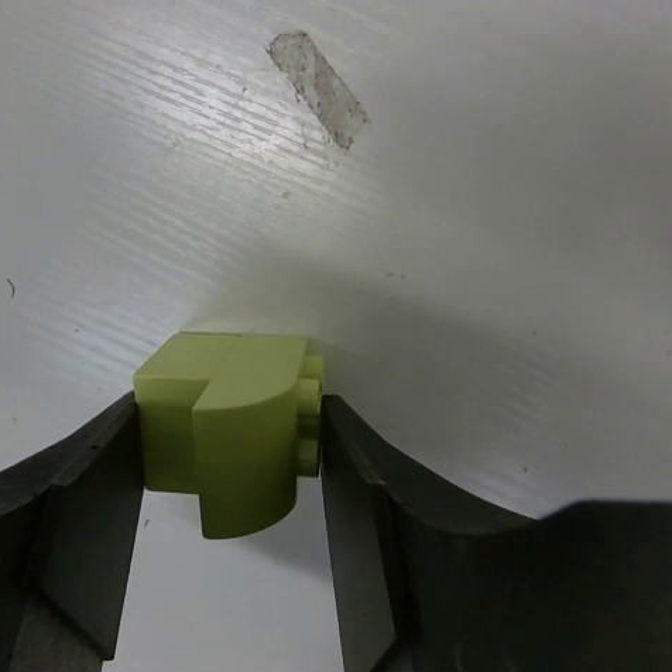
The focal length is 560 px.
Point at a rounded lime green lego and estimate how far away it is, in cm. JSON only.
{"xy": [229, 403], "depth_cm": 11.6}
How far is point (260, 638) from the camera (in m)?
0.188
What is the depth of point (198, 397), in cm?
12.7
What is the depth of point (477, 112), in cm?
12.5
